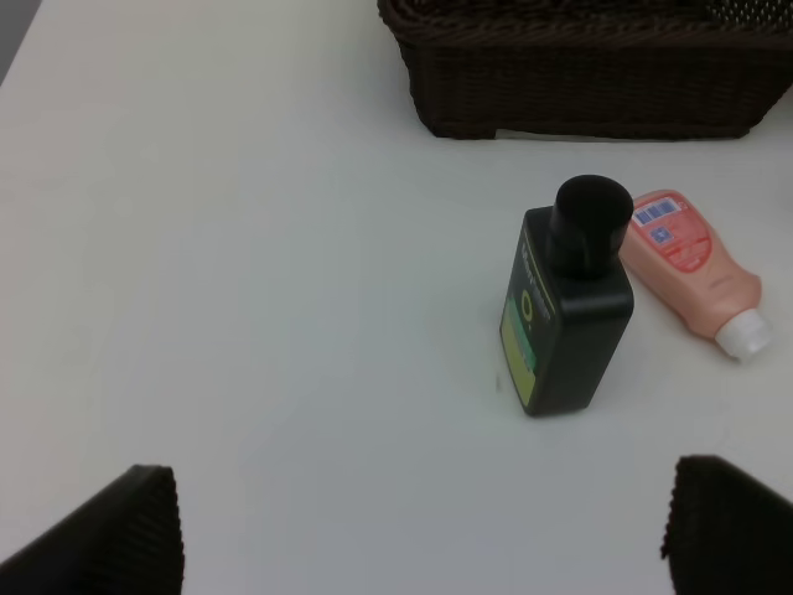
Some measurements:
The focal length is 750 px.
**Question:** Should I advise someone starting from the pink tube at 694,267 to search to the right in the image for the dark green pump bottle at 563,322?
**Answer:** no

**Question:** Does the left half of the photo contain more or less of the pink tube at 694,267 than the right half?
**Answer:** less

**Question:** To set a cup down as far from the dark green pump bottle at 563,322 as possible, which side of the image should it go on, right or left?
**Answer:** left

